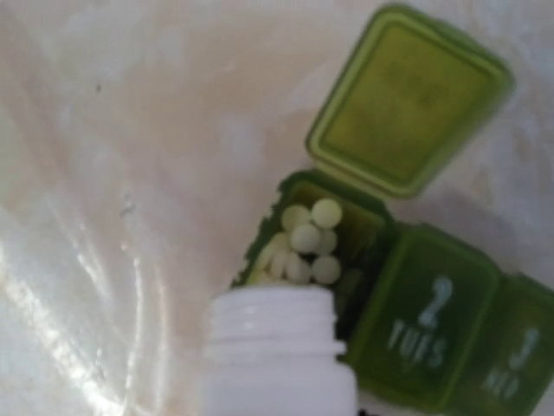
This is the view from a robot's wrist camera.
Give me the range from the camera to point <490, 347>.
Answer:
About 10.1 centimetres.
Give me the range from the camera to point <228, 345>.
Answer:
About 8.3 centimetres.
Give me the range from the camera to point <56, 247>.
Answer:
About 12.3 centimetres.
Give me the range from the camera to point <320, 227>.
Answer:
About 10.6 centimetres.
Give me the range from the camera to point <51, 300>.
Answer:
About 12.3 centimetres.
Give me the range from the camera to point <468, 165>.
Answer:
About 12.6 centimetres.
